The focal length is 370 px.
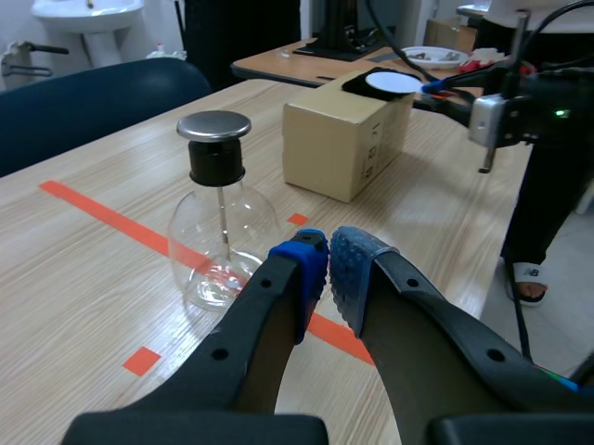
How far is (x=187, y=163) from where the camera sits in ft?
1.700

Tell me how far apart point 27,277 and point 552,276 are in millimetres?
1662

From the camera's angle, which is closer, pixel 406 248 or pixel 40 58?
pixel 406 248

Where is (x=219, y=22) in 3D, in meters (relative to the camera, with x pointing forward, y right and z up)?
(1.060, -0.235, 0.609)

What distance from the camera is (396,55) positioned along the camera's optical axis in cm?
103.3

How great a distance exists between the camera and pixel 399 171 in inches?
19.81

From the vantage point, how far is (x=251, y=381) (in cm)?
6.7

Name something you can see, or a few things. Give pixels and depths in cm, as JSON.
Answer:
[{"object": "round metal cap", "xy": [214, 125], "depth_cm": 24.2}, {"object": "flask", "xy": [224, 251], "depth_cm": 27.9}, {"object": "box", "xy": [345, 139], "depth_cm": 39.9}]

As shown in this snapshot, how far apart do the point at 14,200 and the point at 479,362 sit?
21.29 inches

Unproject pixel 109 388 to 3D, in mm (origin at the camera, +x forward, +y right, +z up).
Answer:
(258, -135, -114)

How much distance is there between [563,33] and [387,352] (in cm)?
111.6

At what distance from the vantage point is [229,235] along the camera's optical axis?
276mm

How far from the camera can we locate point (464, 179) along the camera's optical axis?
0.490 metres

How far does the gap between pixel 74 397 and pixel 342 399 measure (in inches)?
7.39

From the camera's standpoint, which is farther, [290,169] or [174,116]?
[174,116]

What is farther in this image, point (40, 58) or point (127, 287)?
point (40, 58)

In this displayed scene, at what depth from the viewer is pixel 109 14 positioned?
1954mm

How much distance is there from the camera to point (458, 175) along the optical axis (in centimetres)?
49.7
